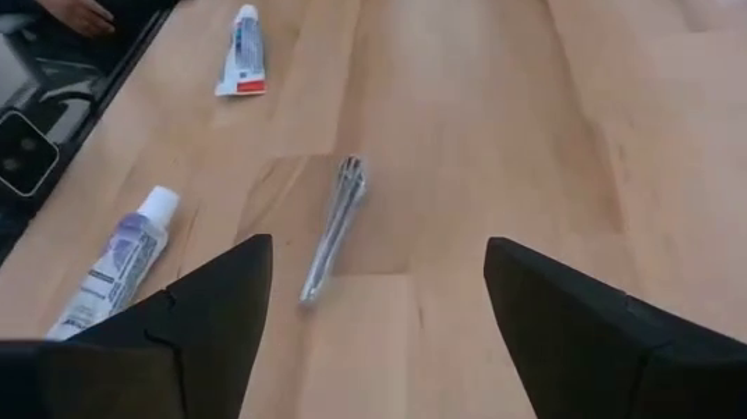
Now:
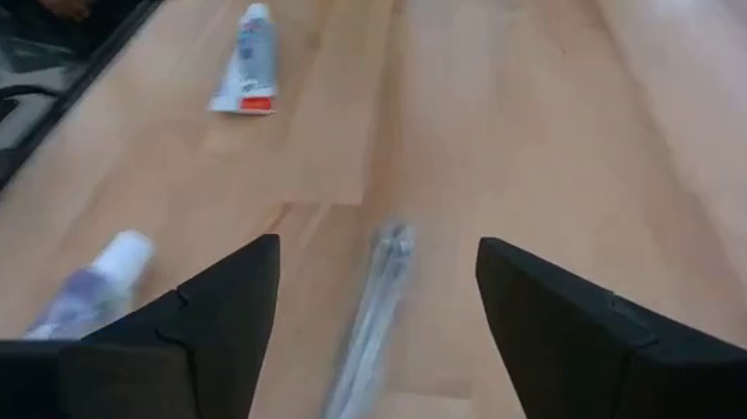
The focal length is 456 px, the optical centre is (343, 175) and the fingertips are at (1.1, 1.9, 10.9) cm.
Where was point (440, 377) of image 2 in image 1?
[388, 261]
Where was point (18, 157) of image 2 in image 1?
[74, 147]
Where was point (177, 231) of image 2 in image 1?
[197, 186]
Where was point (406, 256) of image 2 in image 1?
[361, 182]
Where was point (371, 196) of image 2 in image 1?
[339, 146]
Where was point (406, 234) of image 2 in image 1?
[362, 166]
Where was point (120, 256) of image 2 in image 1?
[157, 205]
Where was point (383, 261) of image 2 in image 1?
[345, 186]
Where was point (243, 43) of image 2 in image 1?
[238, 39]
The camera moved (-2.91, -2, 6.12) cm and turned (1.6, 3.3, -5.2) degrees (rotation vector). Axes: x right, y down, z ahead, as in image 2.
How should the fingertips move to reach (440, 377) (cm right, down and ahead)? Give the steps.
In image 1: (388, 261)
Lens distortion: small
With the camera's turn undone = (388, 261) rotated by (-1.6, -3.3, 5.2) degrees = (353, 276)
Disparity in y = 276 - 377 = -101 px
Pixels from centre = 276 - 175 = 101 px
Depth = (focal length * move down - pixels from centre * move ahead) / disparity = (456 * (-2) - 101 * 6.12) / (-101) = (-912 - 618.12) / (-101) = -1530.12 / (-101) = 15.1 cm
Right of the camera = (x - centre x) * depth / focal length = (440 - 343) * 15.1 / 456 = 3.2 cm
Down from the camera = (y - centre y) * depth / focal length = (377 - 175) * 15.1 / 456 = 6.7 cm
Offset = (right, down, depth) - fingertips = (3.2, 6.7, 15.1) - (1.1, 1.9, 10.9) = (2.1, 4.8, 4.2) cm
Between the fingers? no
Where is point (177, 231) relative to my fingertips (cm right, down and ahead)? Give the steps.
In image 1: (197, 186)
Lens distortion: small
With the camera's turn undone = (197, 186) rotated by (-1.6, -3.3, 5.2) degrees = (166, 184)
Disparity in y = 184 - 231 = -47 px
Pixels from centre = 184 - 175 = 9 px
Depth = (focal length * move down - pixels from centre * move ahead) / disparity = (456 * (-2) - 9 * 6.12) / (-47) = (-912 - 55.08) / (-47) = -967.08 / (-47) = 20.6 cm
Right of the camera = (x - centre x) * depth / focal length = (177 - 343) * 20.6 / 456 = -7.5 cm
Down from the camera = (y - centre y) * depth / focal length = (231 - 175) * 20.6 / 456 = 2.5 cm
Offset = (right, down, depth) - fingertips = (-7.5, 2.5, 20.6) - (1.1, 1.9, 10.9) = (-8.6, 0.6, 9.7) cm
Between the fingers? no
